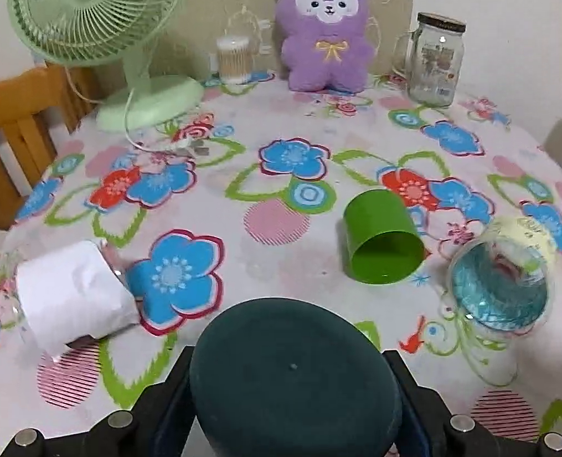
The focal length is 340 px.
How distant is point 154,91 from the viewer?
463 millimetres

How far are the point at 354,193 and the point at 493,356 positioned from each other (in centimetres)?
18.5

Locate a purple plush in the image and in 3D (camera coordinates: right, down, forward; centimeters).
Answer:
(326, 27), at (6.2, -28.7, 42.2)

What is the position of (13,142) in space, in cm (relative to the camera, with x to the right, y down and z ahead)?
(-55.5, -19.8, 53.1)

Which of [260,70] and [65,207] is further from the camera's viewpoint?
[260,70]

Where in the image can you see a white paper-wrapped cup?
(71, 292)

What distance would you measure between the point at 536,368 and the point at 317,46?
46.1 centimetres

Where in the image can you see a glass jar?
(434, 59)

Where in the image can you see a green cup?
(381, 244)

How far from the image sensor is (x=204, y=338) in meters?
0.091

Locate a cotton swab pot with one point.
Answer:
[235,59]

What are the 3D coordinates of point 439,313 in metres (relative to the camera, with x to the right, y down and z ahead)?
(0.111, 0.058, 0.214)

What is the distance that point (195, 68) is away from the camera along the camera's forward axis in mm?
542

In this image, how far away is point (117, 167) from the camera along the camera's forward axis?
1.177 ft

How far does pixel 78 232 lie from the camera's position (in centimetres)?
28.5

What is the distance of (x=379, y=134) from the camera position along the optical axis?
389 mm

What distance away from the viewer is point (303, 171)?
1.093ft

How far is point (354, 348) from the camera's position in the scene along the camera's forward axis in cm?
8.7

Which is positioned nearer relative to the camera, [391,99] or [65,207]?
[65,207]

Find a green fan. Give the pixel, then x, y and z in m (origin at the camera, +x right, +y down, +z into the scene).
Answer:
(101, 0), at (-0.191, -0.251, 0.269)

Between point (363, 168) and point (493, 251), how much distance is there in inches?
6.02

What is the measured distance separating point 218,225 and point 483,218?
0.243m

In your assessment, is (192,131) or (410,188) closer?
(410,188)
